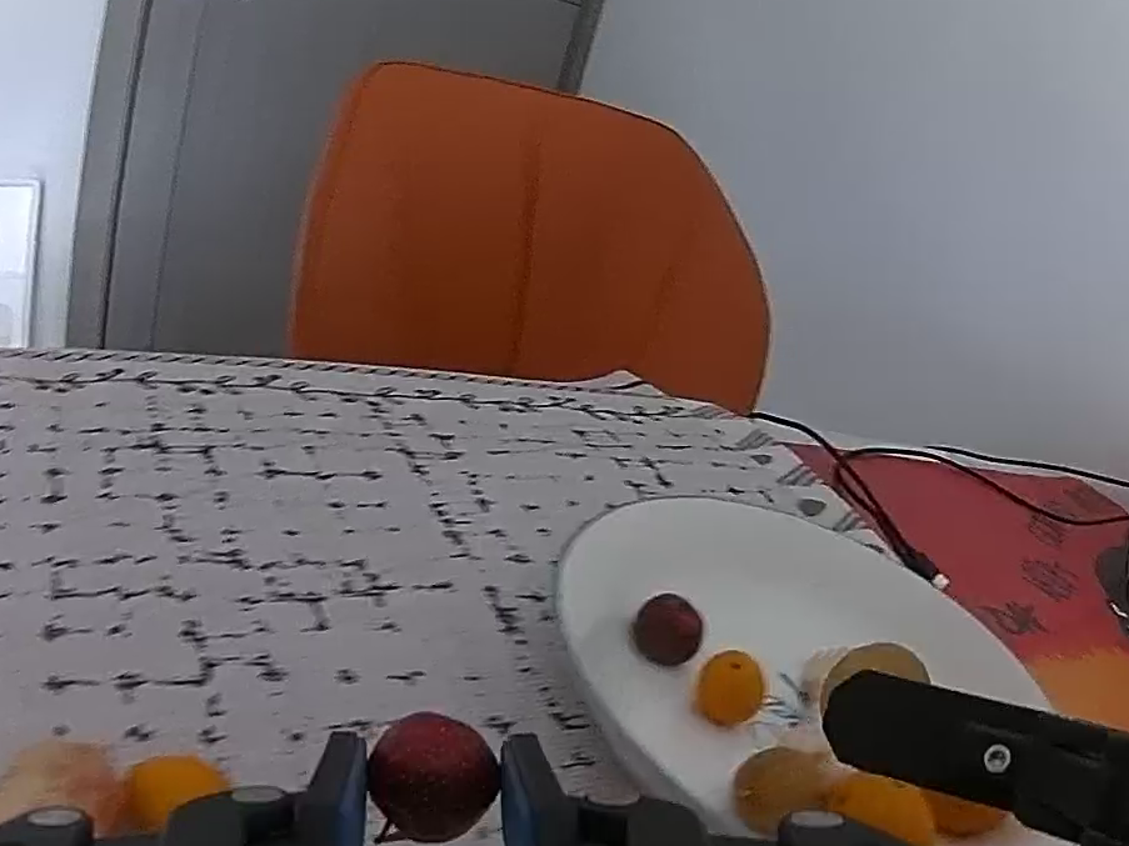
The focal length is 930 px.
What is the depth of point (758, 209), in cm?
122.9
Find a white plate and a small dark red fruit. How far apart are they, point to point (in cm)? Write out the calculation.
White plate: pixel (777, 589), depth ≈ 36.0 cm
Small dark red fruit: pixel (430, 770), depth ≈ 13.4 cm
Offset in the image plane ≈ 13.9 cm
Depth offset = 36.0 - 13.4 = 22.6 cm
Total distance = √(offset in the image plane² + depth offset²) = √(13.9² + 22.6²) = 26.5 cm
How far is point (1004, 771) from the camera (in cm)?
12.2
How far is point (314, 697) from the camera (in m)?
0.271
